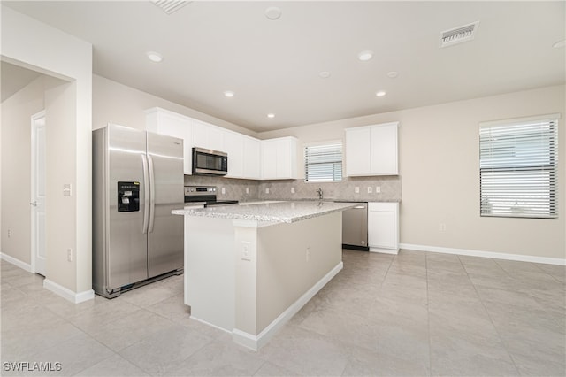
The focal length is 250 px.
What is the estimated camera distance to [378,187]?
483 centimetres

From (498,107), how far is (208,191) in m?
5.05

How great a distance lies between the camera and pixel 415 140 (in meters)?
4.49

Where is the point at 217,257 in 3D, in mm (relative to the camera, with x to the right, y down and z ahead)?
(-510, 545, 1947)

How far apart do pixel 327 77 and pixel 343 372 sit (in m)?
3.11

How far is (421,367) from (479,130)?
3995 millimetres

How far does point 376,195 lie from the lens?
15.9 ft

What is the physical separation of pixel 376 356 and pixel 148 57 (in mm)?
3499

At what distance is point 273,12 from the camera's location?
6.76 ft

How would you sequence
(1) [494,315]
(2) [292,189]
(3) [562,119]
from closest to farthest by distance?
(1) [494,315] → (3) [562,119] → (2) [292,189]

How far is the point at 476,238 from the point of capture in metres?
4.05

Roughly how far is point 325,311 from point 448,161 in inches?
140

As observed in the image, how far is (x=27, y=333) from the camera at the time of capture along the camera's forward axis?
6.17 feet

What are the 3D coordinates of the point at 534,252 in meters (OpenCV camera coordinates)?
(3.74, 0.95, 3.69)

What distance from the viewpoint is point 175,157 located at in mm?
3201

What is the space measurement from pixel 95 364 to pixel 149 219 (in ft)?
5.15

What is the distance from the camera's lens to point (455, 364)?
1541mm

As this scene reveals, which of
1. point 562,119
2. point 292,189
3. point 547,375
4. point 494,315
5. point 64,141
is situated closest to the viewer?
point 547,375

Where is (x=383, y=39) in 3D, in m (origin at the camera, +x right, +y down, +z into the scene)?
(0.98, -1.45, 2.42)

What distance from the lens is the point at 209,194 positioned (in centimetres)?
471

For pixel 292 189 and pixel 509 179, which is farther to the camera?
pixel 292 189

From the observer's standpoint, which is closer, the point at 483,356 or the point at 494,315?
the point at 483,356

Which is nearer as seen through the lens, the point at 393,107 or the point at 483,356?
the point at 483,356
